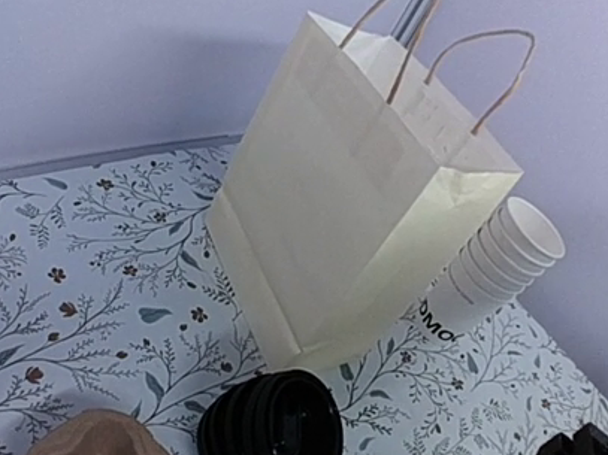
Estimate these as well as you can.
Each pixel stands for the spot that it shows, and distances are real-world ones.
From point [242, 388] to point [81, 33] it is 14.9 inches.
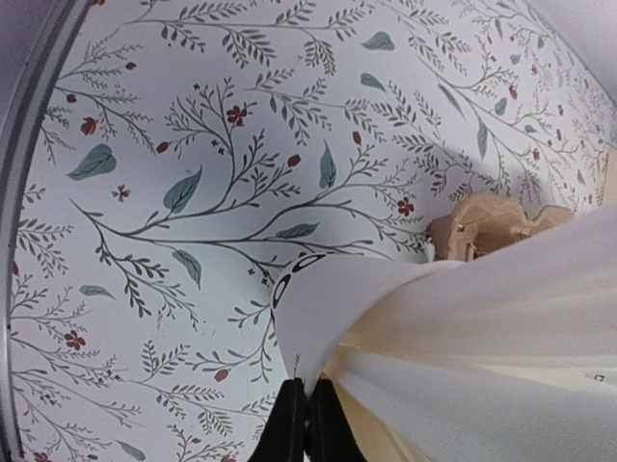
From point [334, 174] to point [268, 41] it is 4.1 inches.
